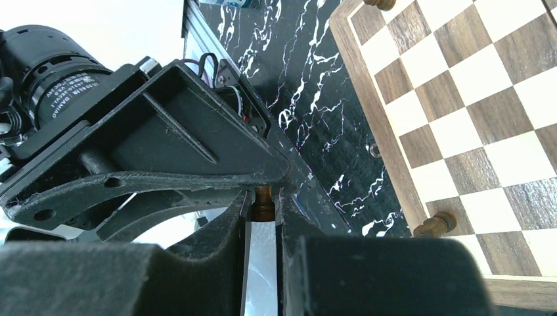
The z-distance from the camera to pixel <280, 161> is 14 centimeters.
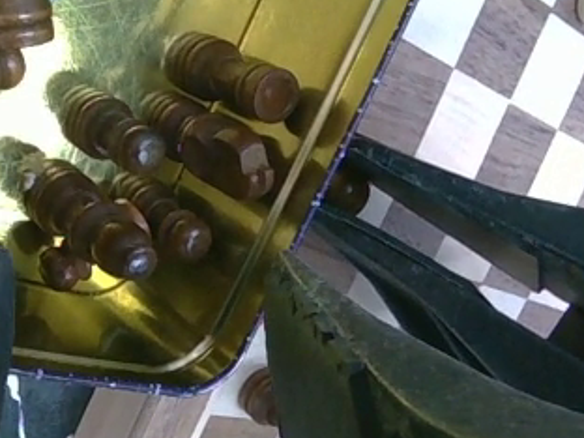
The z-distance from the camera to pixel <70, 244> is 18 centimeters.
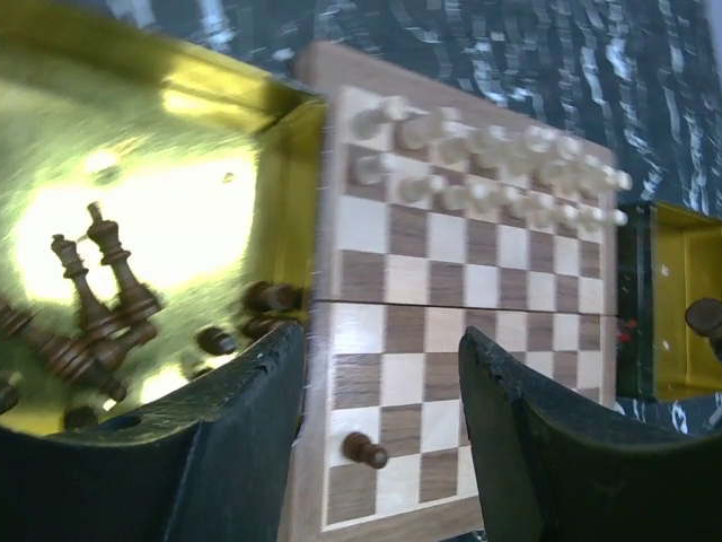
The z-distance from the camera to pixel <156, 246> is 24 centimeters.
